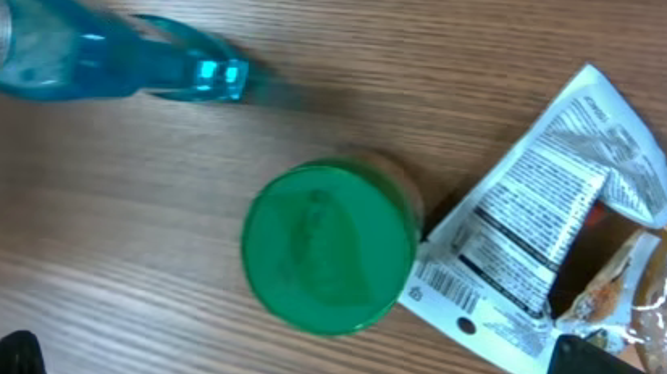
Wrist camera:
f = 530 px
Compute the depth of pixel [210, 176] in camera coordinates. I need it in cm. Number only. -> 29.3
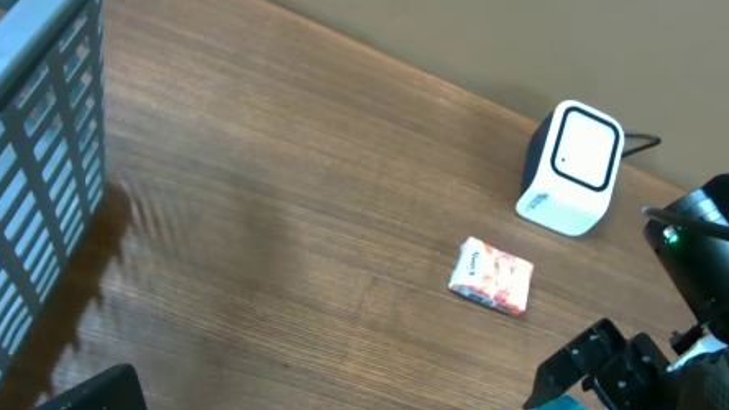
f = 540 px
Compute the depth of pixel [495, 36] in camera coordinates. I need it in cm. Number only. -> 59.6
